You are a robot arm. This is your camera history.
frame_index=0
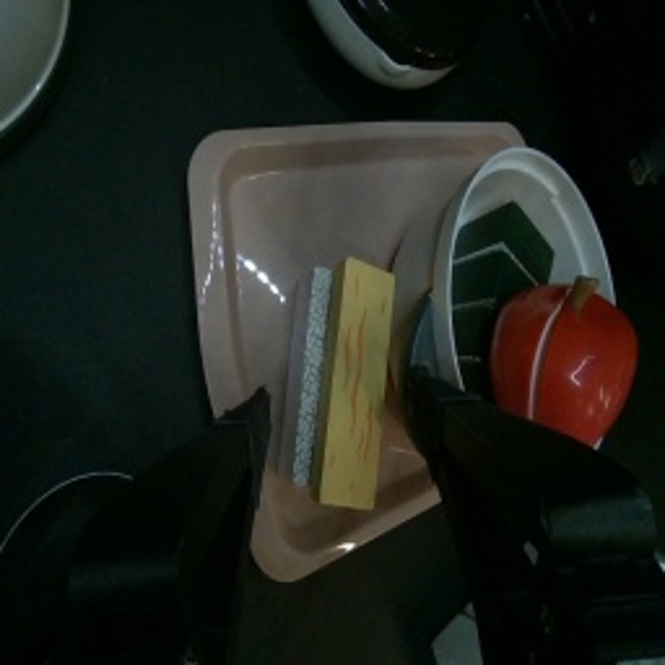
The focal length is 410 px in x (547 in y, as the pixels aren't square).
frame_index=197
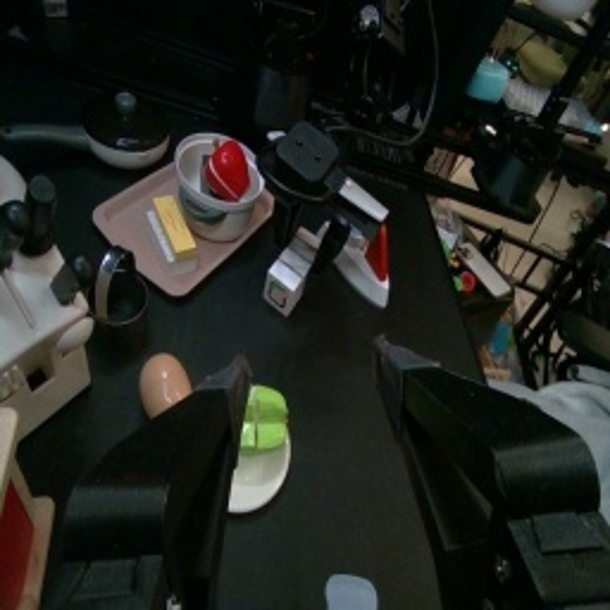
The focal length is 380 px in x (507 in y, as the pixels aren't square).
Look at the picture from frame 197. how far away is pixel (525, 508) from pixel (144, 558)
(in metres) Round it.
My estimate is 0.07 m.

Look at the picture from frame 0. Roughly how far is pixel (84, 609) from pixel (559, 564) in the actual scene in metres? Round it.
Estimated: 0.08 m.

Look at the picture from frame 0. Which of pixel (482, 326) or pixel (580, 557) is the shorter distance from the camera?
pixel (580, 557)

